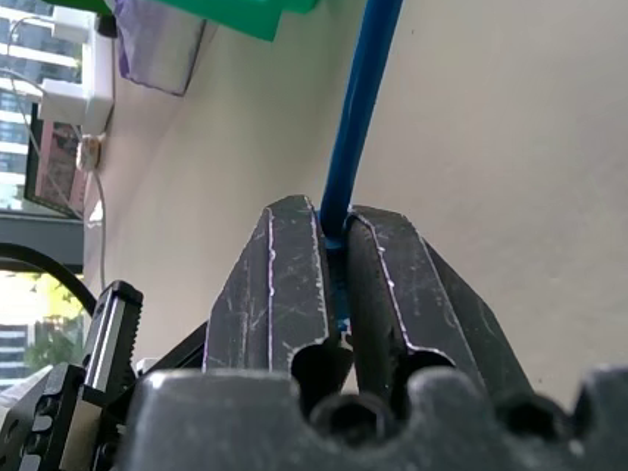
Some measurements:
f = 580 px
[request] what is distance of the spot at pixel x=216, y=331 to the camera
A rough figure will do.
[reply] 7cm
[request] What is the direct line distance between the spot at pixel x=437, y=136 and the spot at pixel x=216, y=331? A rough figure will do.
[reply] 12cm
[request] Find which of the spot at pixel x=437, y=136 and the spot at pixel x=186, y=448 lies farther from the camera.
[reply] The spot at pixel x=437, y=136
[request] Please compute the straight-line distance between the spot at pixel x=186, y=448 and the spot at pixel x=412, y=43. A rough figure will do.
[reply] 16cm
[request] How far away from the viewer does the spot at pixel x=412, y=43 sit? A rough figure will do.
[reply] 18cm
